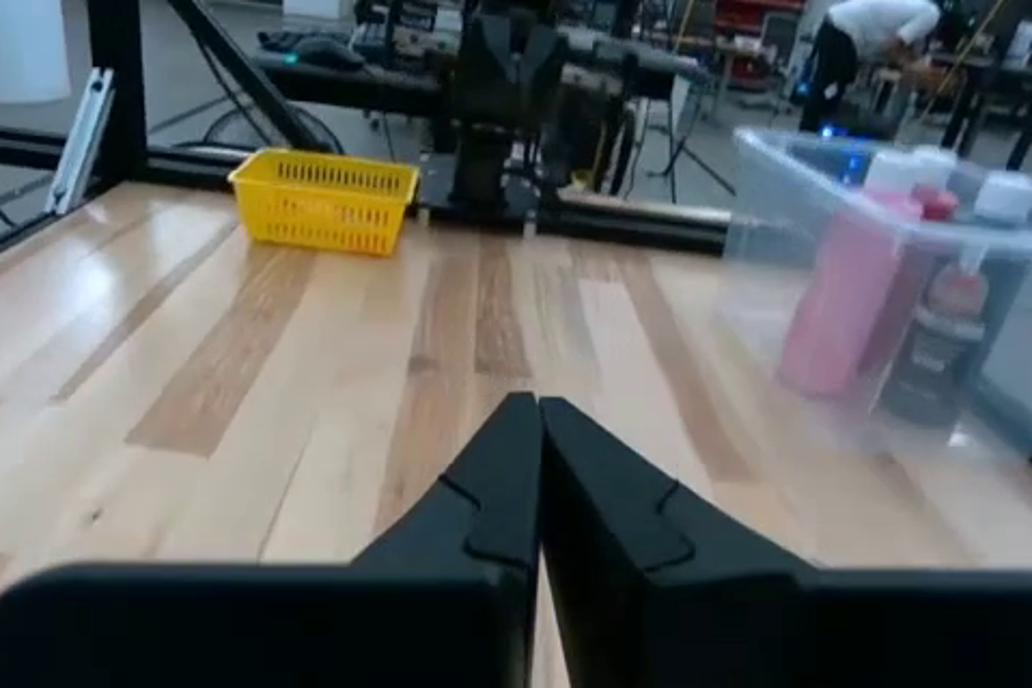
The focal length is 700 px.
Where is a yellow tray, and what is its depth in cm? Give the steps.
Location: (322, 201)
Edges: (236, 191), (403, 211)
Apparent size = √((403 - 236)² + (211 - 191)²) = 168 px
Physical size ≈ 14.0 cm
Depth = focal length · physical size / apparent size = 700 · 14.0 / 168 = 58.3 cm
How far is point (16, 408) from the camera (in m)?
0.366
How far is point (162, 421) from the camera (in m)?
0.373
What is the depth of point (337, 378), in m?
0.431
